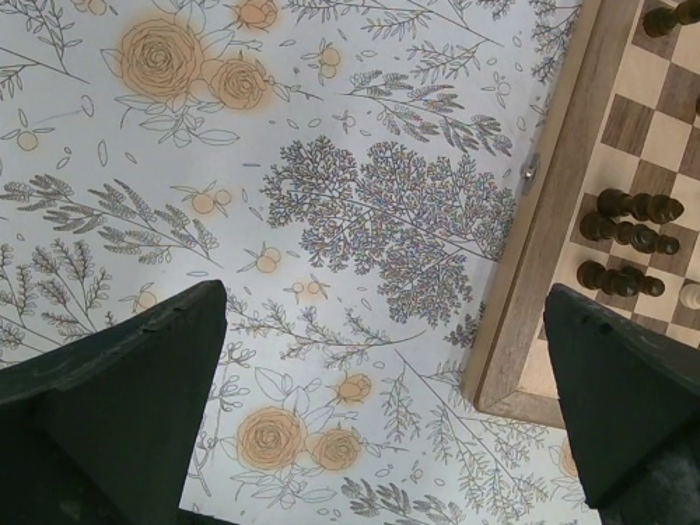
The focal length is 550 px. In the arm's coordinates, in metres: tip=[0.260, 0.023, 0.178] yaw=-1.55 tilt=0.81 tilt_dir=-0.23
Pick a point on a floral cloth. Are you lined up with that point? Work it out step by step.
Floral cloth: pixel (272, 87)
Going straight down, the gripper lands at: (308, 231)
Offset right in the picture ~ -0.020 m
Offset up in the picture ~ 0.079 m
Picture right, in the arm's axes = (cos(yaw), sin(yaw)) = (cos(-1.55), sin(-1.55)) = (0.021, -1.000)
Picture up, in the arm's axes = (-sin(yaw), cos(yaw)) = (1.000, 0.021)
Move = offset right * picture right + offset up * picture up = -0.020 * (0.021, -1.000) + 0.079 * (1.000, 0.021) = (0.079, 0.022) m
Goal = tip + move = (0.260, 0.023) + (0.079, 0.022) = (0.339, 0.045) m
Length of the move = sqrt(0.079**2 + 0.022**2) = 0.082 m
Lined up (within 0.02 m)? 0.082 >= 0.02, so no
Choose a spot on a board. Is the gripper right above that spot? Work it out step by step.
Board: pixel (625, 129)
Going straight down, the gripper lands at: (308, 231)
Offset right in the picture ~ 0.186 m
Offset up in the picture ~ 0.062 m
Picture right, in the arm's axes = (cos(yaw), sin(yaw)) = (cos(-1.55), sin(-1.55)) = (0.021, -1.000)
Picture up, in the arm's axes = (-sin(yaw), cos(yaw)) = (1.000, 0.021)
Move = offset right * picture right + offset up * picture up = 0.186 * (0.021, -1.000) + 0.062 * (1.000, 0.021) = (0.066, -0.185) m
Goal = tip + move = (0.260, 0.023) + (0.066, -0.185) = (0.326, -0.162) m
Length of the move = sqrt(0.066**2 + (-0.185)**2) = 0.196 m
Lined up (within 0.02 m)? 0.196 >= 0.02, so no
